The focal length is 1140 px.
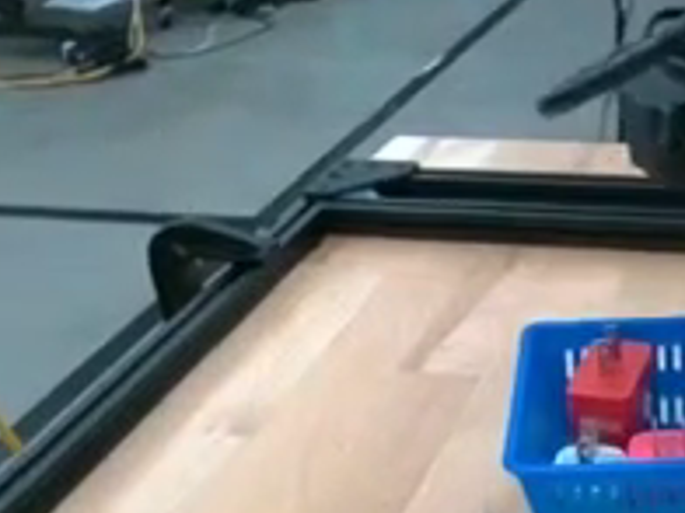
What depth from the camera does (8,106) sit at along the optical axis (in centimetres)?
411.0

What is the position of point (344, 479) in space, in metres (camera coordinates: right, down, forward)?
(0.002, 0.101, 0.517)

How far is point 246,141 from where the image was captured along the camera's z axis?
3.489 meters

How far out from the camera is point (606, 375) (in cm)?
45.3

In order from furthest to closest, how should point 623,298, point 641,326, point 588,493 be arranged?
point 623,298 → point 641,326 → point 588,493

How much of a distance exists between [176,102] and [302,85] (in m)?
0.399

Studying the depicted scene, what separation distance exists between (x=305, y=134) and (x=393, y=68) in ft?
2.014

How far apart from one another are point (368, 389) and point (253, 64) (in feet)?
12.148

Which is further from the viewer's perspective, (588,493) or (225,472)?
(225,472)

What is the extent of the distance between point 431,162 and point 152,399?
30.1 cm

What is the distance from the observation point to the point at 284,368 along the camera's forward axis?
0.616 meters

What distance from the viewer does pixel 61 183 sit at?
3.389 metres

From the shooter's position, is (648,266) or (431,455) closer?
(431,455)

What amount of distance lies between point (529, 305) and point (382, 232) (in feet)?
0.468

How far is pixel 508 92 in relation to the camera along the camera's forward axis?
3.521 meters

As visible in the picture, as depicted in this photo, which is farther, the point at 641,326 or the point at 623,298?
the point at 623,298

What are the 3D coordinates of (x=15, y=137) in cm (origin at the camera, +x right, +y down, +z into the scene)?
(-95.7, -34.8, 383.1)

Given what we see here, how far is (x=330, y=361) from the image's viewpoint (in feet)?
2.021

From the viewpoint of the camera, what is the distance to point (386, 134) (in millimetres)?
3390

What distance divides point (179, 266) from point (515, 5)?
3918mm

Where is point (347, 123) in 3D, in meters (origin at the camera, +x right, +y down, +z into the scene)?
(0.032, -0.392, 3.534)

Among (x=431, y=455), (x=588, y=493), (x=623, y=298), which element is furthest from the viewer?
(x=623, y=298)

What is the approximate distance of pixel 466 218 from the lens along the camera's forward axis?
28.54 inches
